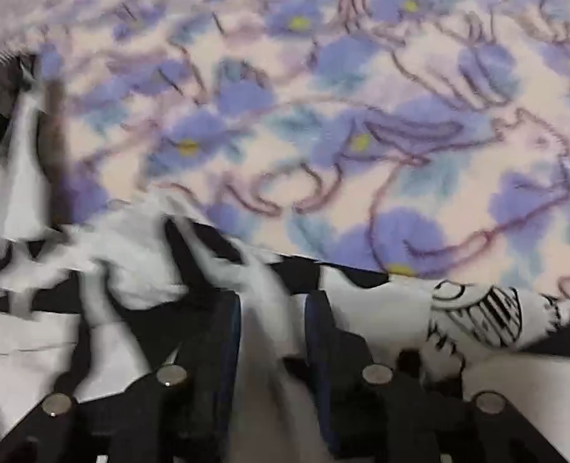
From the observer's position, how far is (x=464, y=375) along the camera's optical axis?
0.365ft

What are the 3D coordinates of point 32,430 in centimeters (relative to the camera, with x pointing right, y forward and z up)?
(-5.0, 5.7, -4.2)

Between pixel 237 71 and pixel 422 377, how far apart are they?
198mm

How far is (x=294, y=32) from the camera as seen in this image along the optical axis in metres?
0.231

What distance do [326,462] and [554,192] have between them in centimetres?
14.4

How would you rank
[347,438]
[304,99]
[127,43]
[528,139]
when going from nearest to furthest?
1. [347,438]
2. [528,139]
3. [304,99]
4. [127,43]

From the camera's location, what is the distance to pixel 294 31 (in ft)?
0.757

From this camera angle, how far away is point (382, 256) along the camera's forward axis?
15.4cm

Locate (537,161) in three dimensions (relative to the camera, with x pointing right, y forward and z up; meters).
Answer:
(0.120, 0.149, 0.030)

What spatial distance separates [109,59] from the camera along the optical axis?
0.870ft

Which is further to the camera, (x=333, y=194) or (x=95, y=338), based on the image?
(x=333, y=194)

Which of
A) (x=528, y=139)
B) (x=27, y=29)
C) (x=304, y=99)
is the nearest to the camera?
(x=528, y=139)

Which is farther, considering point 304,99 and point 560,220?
point 304,99

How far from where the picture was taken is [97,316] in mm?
140

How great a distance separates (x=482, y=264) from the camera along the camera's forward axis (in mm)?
140

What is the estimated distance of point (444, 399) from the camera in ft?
0.237

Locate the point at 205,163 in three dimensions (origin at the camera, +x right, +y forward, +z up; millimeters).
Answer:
(-41, 194, 35)

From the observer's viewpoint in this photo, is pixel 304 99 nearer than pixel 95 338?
No

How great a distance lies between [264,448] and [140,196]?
0.142 metres

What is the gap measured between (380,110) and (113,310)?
0.518 ft

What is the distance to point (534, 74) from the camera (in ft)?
0.569

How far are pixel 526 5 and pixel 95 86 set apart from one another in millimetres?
334

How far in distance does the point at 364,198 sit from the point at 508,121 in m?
0.087
